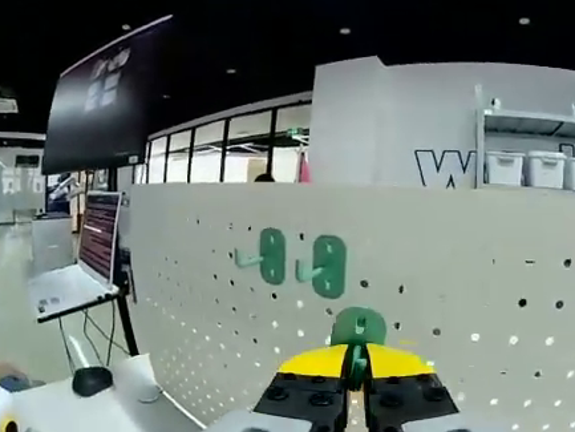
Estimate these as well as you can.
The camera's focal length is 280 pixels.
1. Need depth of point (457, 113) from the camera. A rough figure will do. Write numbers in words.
two hundred twelve centimetres
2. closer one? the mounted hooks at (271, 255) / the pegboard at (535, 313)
the pegboard
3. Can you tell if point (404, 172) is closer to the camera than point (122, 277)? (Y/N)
N
